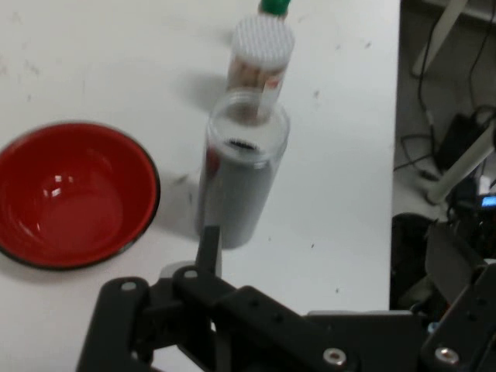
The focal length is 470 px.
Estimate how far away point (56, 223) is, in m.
0.463
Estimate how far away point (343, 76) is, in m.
0.638
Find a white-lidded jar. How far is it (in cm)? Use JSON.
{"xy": [264, 39], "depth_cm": 48.0}
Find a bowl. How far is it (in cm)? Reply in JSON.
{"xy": [80, 184], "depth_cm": 48.5}
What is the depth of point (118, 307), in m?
0.119
